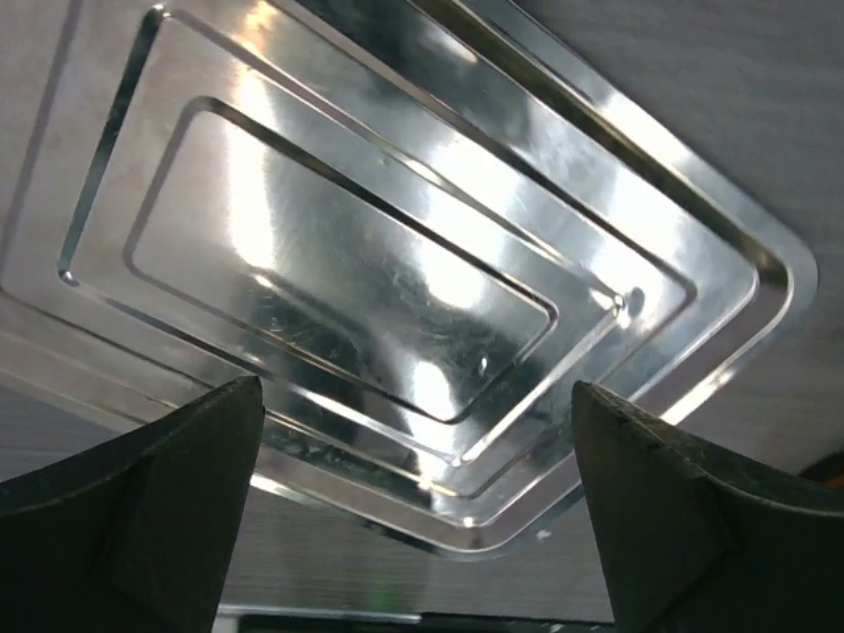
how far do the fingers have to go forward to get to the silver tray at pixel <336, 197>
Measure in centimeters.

10.3

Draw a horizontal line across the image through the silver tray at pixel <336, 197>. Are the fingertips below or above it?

below

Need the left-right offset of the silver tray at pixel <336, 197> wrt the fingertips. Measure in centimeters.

left: 3.2

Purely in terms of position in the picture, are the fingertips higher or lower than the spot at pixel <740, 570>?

higher

